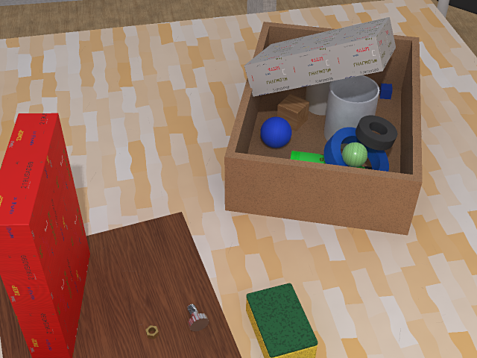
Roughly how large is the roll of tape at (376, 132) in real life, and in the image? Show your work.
True size: about 6.5 cm
Edges: (358, 123), (394, 141)
Size in pixels = sqrt((394 - 358)^2 + (141 - 123)^2) = 40 px
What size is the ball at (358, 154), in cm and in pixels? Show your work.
True size: about 3.8 cm
Edges: (342, 154), (367, 154)
Size in pixels = 367 - 342 = 25 px
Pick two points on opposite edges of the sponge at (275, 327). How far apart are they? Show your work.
True size: about 7.3 cm
Edges: (256, 335), (305, 316)
Size in pixels = sqrt((305 - 256)^2 + (335 - 316)^2) = 53 px
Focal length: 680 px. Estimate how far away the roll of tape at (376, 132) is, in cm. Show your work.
Depth = focal length * true size / size in pixels = 680 * 6.5 / 40 = 110.5 cm
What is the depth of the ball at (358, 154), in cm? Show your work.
Depth = focal length * true size / size in pixels = 680 * 3.8 / 25 = 103.4 cm
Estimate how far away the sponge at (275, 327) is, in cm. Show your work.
Depth = focal length * true size / size in pixels = 680 * 7.3 / 53 = 93.7 cm
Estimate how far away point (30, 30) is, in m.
2.929
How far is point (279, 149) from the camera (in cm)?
123.4
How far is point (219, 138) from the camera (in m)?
1.259
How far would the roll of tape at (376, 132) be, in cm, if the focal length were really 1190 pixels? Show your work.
Depth = focal length * true size / size in pixels = 1190 * 6.5 / 40 = 193.4 cm
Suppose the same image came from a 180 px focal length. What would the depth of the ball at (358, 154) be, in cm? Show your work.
Depth = focal length * true size / size in pixels = 180 * 3.8 / 25 = 27.4 cm
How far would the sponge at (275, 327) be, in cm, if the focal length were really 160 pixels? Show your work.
Depth = focal length * true size / size in pixels = 160 * 7.3 / 53 = 22.0 cm
